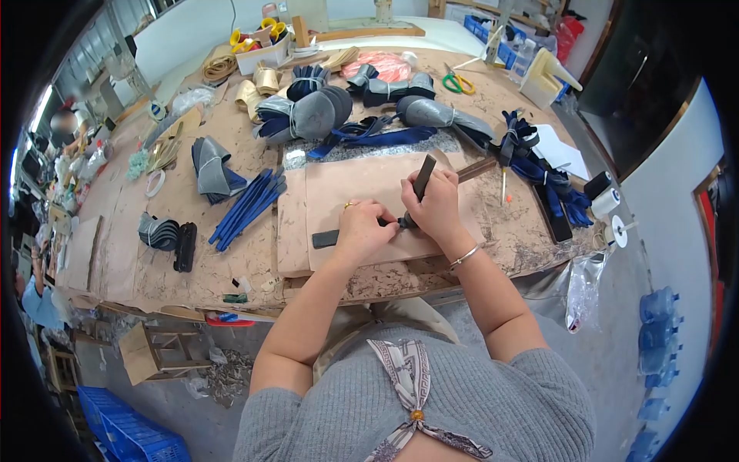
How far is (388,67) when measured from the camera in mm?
599

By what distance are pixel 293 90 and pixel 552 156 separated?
2.278 feet

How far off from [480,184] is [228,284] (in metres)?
0.555

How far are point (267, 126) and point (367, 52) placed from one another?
43.1 cm

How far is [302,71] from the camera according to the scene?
20.20 inches

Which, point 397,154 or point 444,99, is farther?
point 444,99

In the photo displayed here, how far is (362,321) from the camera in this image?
563 mm

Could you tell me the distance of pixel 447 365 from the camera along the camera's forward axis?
0.758 feet

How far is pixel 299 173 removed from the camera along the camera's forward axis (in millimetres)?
456

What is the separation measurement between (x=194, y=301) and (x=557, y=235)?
0.802 m

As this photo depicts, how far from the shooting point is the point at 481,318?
1.081ft

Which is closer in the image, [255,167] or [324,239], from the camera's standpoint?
[324,239]

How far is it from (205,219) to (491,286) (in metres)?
0.573

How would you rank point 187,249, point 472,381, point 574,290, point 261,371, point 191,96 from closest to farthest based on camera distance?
point 472,381
point 261,371
point 187,249
point 574,290
point 191,96

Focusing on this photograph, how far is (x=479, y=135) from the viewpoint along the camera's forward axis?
1.556ft

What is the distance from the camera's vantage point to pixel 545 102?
1.814 ft

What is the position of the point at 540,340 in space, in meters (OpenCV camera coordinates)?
(0.238, 0.158, 0.244)

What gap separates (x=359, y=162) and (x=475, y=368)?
41.1 centimetres

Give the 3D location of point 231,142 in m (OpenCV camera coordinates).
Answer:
(-0.375, -0.229, 0.522)

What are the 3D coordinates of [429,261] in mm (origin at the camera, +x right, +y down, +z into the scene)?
(103, 60, 411)

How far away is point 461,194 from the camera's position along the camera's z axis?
0.437m

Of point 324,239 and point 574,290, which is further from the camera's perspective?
point 574,290

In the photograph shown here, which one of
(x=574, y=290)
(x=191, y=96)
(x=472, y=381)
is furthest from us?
(x=191, y=96)
